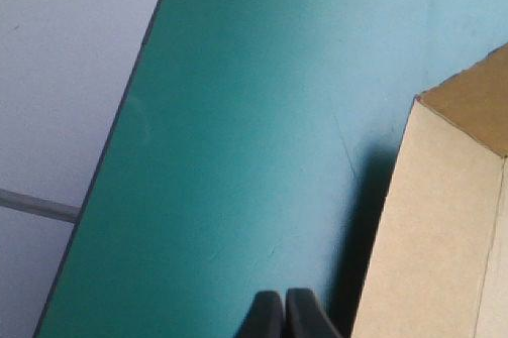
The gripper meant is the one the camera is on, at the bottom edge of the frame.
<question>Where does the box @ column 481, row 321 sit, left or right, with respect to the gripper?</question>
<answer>Right.</answer>
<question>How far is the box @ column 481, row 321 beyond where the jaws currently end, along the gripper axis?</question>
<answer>188 millimeters.</answer>
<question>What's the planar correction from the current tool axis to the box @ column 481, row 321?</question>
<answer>138 millimeters right, then 129 millimeters down.</answer>
